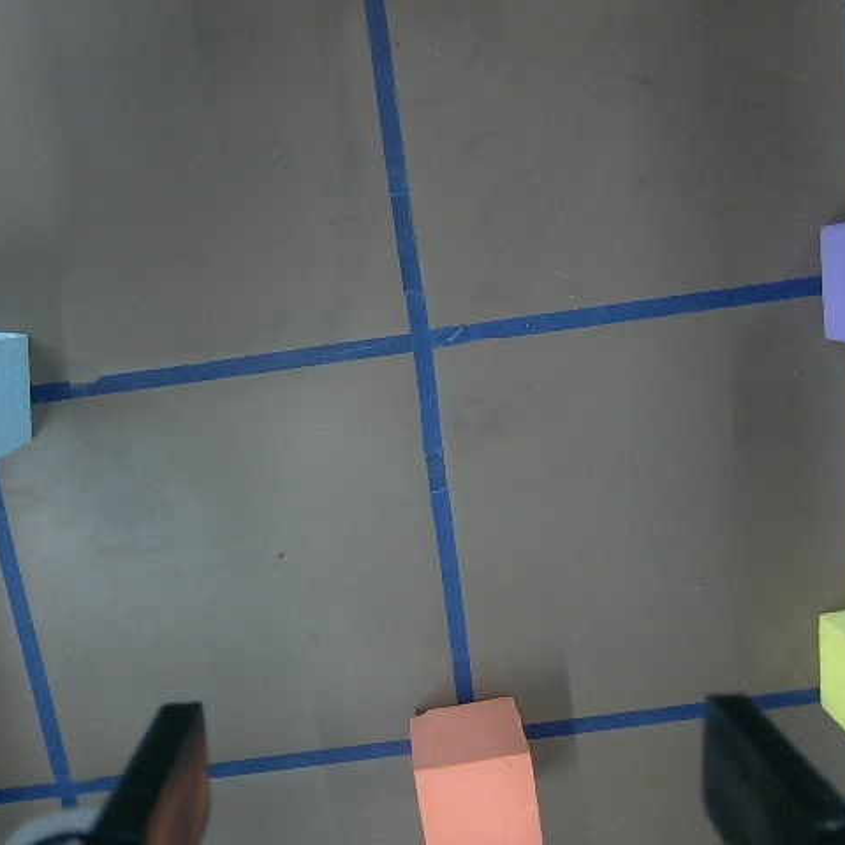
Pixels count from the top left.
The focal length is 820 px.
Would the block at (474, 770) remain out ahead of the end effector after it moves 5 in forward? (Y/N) Y
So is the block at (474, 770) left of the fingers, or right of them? Right
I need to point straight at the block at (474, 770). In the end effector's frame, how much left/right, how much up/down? Right 1.2 in; down 5.9 in
